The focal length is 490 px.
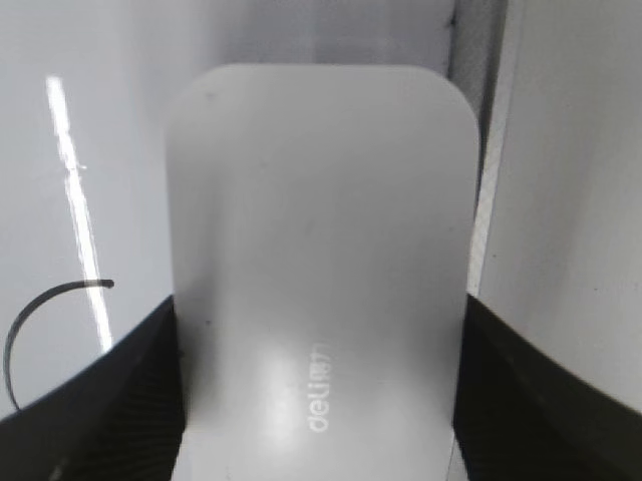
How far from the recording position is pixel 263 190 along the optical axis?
0.094m

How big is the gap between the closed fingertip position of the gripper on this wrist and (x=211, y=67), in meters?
0.085

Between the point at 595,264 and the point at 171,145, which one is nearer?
the point at 171,145

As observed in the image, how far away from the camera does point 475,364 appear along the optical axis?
3.74 inches

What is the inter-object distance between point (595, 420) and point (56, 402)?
0.257 ft

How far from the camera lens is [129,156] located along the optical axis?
0.165m

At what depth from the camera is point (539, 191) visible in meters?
0.163

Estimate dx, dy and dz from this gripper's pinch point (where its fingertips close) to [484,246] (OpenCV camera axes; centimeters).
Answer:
(5.7, -1.7, 5.0)

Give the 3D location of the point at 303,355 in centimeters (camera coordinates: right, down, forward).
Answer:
(-0.4, 2.7, 10.1)

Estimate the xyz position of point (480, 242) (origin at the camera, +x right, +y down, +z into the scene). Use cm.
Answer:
(5.3, 0.7, 16.7)

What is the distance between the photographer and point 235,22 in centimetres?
14.5

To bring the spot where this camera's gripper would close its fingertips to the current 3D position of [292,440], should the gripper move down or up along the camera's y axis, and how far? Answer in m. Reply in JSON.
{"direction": "down", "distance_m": 0.022}

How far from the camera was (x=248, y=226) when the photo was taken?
9.5 cm

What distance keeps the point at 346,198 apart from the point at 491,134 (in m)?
0.077

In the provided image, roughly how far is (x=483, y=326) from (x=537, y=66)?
0.091m

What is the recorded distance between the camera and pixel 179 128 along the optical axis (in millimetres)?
92

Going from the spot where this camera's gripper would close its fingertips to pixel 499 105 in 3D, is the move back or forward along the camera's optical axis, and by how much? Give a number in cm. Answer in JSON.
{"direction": "forward", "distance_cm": 2.7}

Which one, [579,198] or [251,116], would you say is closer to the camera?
[251,116]

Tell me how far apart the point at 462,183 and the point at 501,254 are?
8.8cm

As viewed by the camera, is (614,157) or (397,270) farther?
(614,157)

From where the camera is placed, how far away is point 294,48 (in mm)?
147

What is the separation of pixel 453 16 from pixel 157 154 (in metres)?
0.101

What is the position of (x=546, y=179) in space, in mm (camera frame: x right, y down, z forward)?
(73, -14, 162)

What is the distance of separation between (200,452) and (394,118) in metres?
0.083

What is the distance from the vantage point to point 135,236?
0.177 meters
